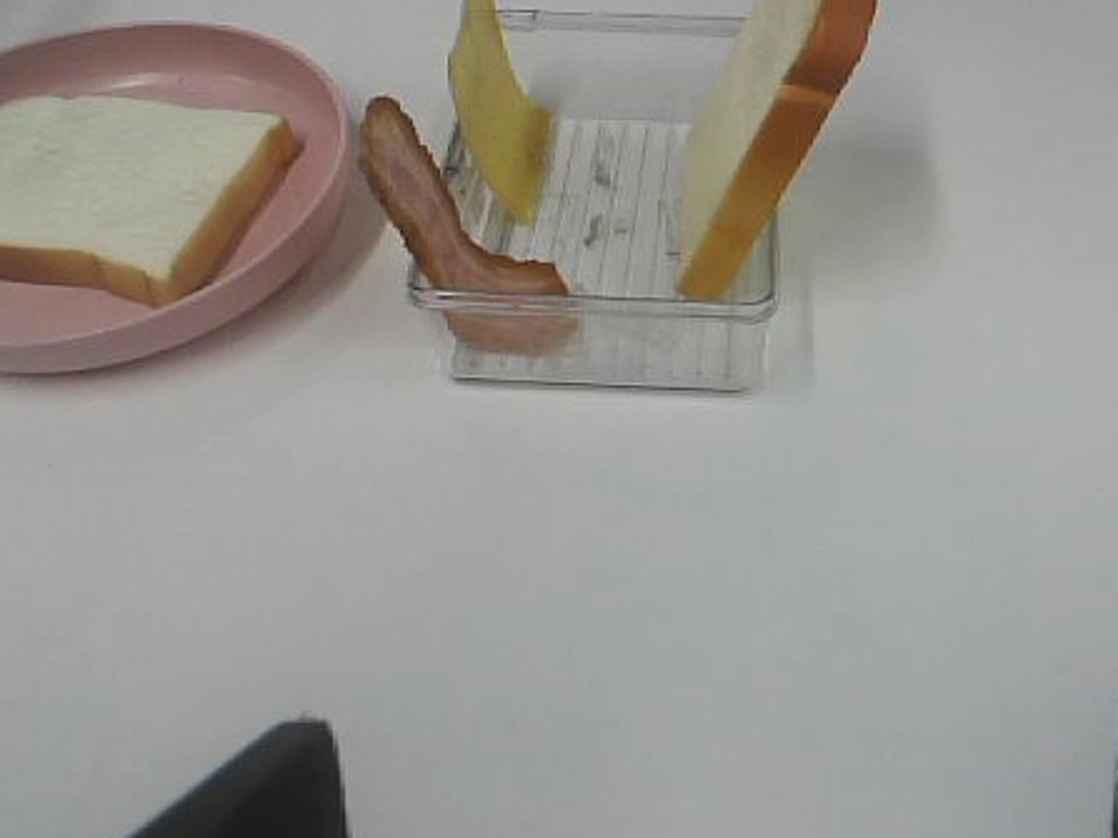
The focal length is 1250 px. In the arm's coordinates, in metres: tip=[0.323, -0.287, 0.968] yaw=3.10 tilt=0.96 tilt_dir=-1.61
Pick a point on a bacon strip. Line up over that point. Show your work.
Bacon strip: pixel (398, 166)
Going straight down, the gripper lands: below the image
Offset right in the image ≈ -0.102 m
Offset up in the image ≈ 0.291 m
Image right, in the arm's axes = (cos(yaw), sin(yaw)) = (cos(3.10), sin(3.10)) = (-0.999, 0.042)
Image up, in the arm's axes = (-sin(yaw), cos(yaw)) = (-0.042, -0.999)
Move = offset right * image right + offset up * image up = -0.102 * (-0.999, 0.042) + 0.291 * (-0.042, -0.999) = (0.090, -0.295) m
New position = tip + move = (0.323, -0.287) + (0.090, -0.295) = (0.413, -0.582) m
Length of the move = sqrt(0.090^2 + (-0.295)^2) = 0.308 m
Lined up before the move (within 0.02 m)? 0.308 >= 0.02, so no
